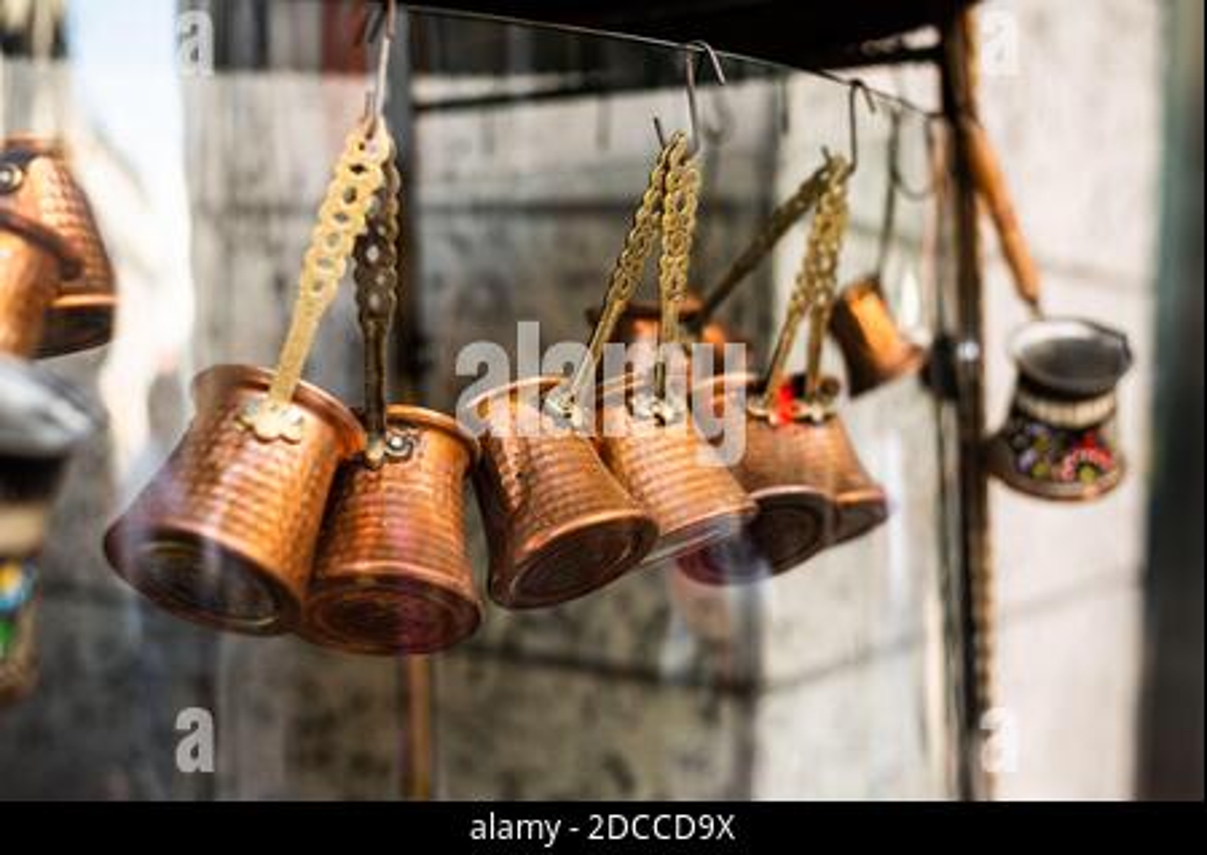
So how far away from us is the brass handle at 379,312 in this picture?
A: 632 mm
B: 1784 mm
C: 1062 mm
C
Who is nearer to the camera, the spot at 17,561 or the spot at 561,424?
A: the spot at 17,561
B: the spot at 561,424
A
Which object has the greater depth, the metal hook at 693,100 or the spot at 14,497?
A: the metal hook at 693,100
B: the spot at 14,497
A
